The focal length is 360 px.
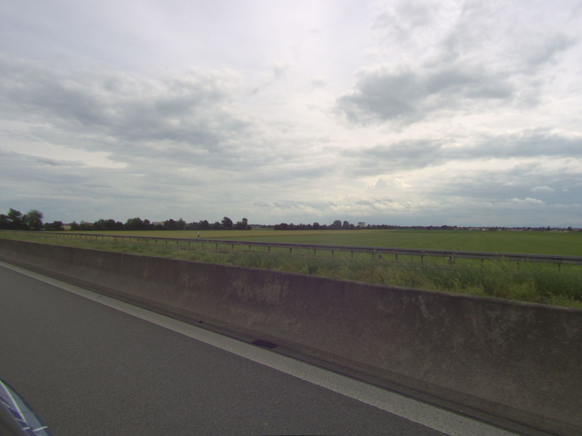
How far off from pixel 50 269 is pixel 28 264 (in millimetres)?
2677

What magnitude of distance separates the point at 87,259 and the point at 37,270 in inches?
152

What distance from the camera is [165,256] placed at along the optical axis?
7.58 metres

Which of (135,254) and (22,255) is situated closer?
(135,254)

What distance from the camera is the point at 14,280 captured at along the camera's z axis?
9.86m

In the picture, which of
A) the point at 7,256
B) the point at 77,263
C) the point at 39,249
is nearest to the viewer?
the point at 77,263

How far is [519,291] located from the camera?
3.43m

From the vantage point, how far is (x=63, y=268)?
1023 cm

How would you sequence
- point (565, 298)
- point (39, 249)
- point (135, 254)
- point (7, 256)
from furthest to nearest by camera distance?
point (7, 256), point (39, 249), point (135, 254), point (565, 298)

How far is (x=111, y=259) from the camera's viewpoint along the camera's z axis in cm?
832

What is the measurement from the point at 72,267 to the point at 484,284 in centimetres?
1009

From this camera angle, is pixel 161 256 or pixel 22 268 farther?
pixel 22 268

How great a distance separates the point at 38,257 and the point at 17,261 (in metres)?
2.25

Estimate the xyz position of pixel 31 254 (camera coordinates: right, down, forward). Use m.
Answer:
(-9.33, 1.29, 13.27)

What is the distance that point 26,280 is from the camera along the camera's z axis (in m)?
9.85

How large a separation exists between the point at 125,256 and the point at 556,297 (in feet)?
24.5

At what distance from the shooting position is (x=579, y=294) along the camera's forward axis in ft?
10.5

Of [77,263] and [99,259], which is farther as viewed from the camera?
[77,263]

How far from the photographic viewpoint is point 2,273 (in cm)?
1148

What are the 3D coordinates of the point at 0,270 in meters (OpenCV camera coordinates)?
(-9.69, 1.69, 12.33)

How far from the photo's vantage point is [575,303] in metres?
2.90

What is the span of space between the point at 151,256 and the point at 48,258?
5.67m

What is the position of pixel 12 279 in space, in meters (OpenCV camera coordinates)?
(-7.60, 1.64, 10.08)
